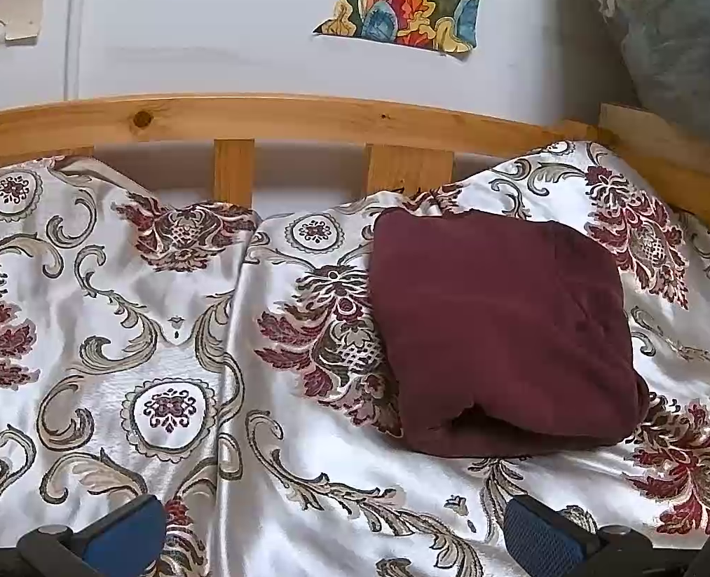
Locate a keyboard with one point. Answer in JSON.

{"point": null}

Find a wooden bed rail. Give the pixel, then the depth in centimetres. Answer in JSON.

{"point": [217, 121], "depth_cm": 56.2}

Give a pixel on the floral satin bedspread, and its distance along the optical axis in centimetres. Answer in JSON.

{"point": [49, 338], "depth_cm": 35.9}

i need the depth for the dark maroon garment seen at x=504, y=331
Use centimetres. Answer in JSON.

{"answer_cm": 37.5}

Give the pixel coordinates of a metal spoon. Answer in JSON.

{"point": null}

